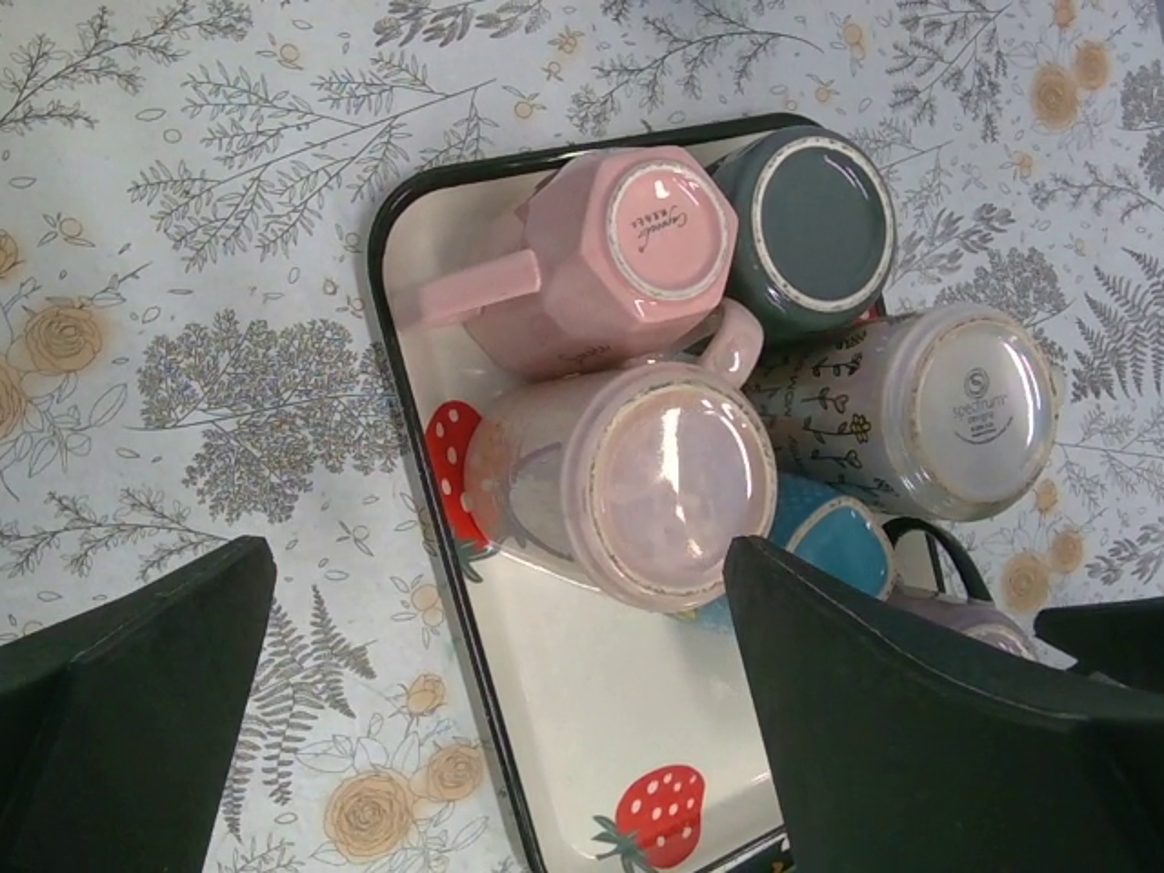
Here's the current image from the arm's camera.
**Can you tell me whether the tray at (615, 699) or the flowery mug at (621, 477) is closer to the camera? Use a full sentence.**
The tray at (615, 699) and the flowery mug at (621, 477) differ in depth, and the closer of them is the flowery mug.

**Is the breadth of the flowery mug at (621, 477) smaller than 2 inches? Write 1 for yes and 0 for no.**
0

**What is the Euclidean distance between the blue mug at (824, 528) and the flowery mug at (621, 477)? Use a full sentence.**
The distance from the blue mug at (824, 528) to the flowery mug at (621, 477) is 3.7 inches.

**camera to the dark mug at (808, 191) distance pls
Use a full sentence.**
The dark mug at (808, 191) lies at roughly 12.3 inches from the camera.

